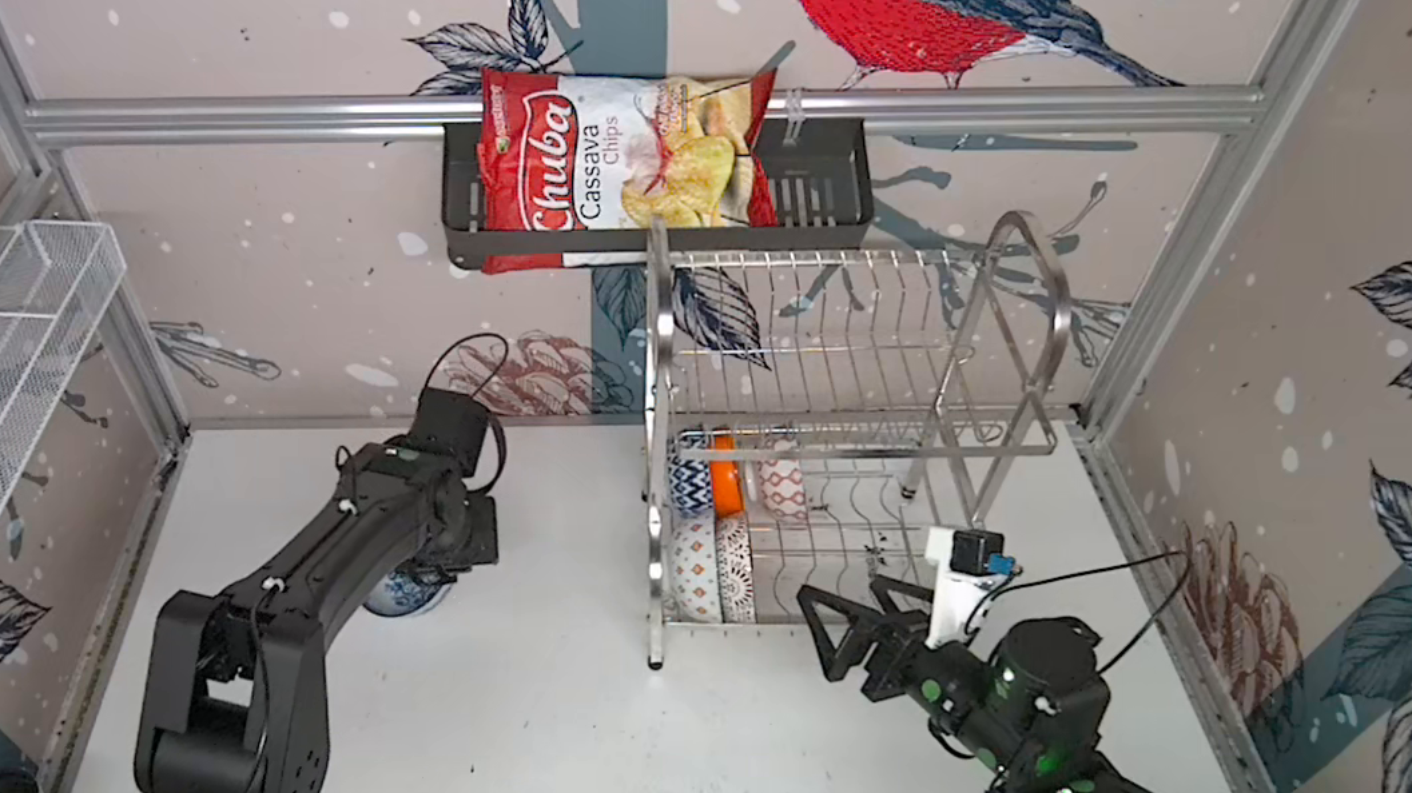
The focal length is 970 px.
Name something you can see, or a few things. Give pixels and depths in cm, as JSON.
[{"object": "orange plastic bowl", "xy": [728, 494], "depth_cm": 101.3}]
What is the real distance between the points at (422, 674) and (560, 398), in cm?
44.1
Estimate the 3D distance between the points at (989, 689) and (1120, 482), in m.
0.715
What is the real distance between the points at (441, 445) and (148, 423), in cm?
63.7
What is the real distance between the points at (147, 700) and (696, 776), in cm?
54.4
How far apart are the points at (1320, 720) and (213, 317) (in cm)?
124.7
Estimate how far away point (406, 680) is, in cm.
100.6
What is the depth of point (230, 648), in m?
0.578
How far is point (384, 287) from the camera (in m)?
1.155
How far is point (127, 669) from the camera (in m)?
1.036
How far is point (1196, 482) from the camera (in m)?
1.121
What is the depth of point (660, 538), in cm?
94.1
